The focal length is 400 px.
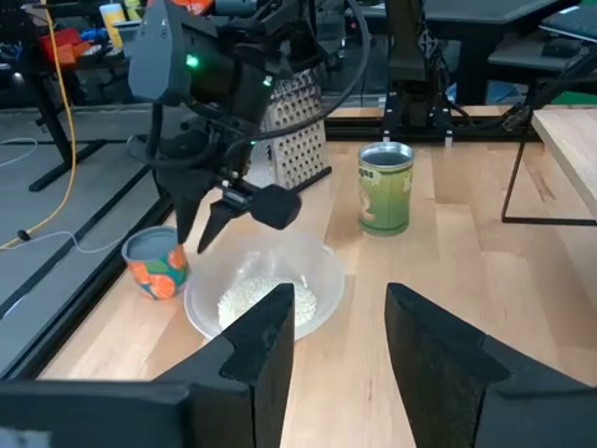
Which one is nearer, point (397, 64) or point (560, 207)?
point (560, 207)

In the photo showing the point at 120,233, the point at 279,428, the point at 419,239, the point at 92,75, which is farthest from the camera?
the point at 92,75

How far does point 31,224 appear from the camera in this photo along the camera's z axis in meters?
2.32

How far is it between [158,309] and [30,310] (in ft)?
5.42

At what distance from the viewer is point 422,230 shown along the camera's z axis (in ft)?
1.69

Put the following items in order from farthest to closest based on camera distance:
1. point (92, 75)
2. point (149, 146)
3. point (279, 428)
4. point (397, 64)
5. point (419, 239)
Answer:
point (92, 75), point (397, 64), point (419, 239), point (149, 146), point (279, 428)

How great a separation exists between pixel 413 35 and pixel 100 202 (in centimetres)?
232.5

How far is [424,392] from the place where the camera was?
0.08 metres

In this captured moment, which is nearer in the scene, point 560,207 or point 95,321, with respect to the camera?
point 95,321

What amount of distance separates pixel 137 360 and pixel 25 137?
12.765ft

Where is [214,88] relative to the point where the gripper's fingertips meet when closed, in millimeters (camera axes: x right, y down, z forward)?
(-84, -138, 242)

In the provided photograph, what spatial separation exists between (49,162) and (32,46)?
3.956ft

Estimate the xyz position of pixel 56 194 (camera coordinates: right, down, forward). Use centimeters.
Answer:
(-156.1, -18.8, 259.2)

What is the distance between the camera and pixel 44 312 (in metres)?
1.71

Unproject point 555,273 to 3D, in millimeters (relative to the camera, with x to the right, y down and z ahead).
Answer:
(277, 53, 429)

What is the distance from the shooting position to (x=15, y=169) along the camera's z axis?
2.97m

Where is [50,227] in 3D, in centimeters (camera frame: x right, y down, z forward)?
(-140.4, 1.8, 227.0)

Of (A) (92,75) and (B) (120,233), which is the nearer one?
(B) (120,233)

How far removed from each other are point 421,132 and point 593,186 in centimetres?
43.1

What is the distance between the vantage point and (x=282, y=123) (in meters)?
0.56

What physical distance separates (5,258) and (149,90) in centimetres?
225.6

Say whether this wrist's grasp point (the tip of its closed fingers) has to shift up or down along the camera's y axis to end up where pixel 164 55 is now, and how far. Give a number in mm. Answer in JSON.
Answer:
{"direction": "up", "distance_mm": 150}

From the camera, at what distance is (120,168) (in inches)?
110.93

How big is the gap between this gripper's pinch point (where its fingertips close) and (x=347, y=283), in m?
0.35

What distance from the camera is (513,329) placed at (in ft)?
1.23

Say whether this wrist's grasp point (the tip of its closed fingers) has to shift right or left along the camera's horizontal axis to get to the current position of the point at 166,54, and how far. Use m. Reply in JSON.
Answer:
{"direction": "left", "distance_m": 0.113}

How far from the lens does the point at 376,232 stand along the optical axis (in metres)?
0.51
